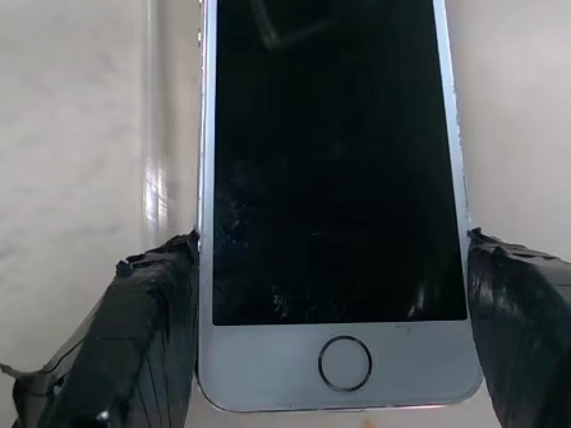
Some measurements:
Q1. From the camera's point of view, is point (70, 364) or point (217, 15) farther away?
A1. Ranking point (217, 15) and point (70, 364) by depth, the farther comes out as point (217, 15).

Q2. Less than 14 cm from the camera: is that where point (233, 401) is?
A2. Yes

Q3. If you measured from the camera, would point (341, 323) or point (538, 76) be closer?
A3. Looking at point (341, 323) and point (538, 76), the camera sits closer to point (341, 323).

Q4. What is the distance between the camera and point (463, 302)? (in centimetres)
A4. From the viewpoint of this photo, point (463, 302) is 9.8 cm away.

Q5. What's the length of the vector from point (346, 395) to point (217, 15)? (in centimetres)
A5. Measured point to point, point (346, 395) and point (217, 15) are 8.2 cm apart.

Q6. Checking: how far is point (346, 395) from my camera right now? (in centimetres)
A6. Point (346, 395) is at a depth of 9.3 cm.

